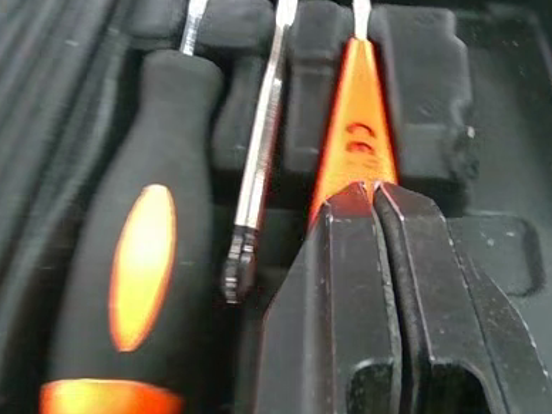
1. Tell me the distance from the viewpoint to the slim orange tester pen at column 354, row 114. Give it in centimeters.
11.9 cm
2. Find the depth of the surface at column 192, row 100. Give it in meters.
0.123 m
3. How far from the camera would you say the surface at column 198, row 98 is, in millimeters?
124 mm
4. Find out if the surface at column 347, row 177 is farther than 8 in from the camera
nope
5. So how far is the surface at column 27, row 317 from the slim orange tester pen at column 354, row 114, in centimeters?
7.3 cm
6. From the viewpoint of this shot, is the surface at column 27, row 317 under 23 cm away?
yep
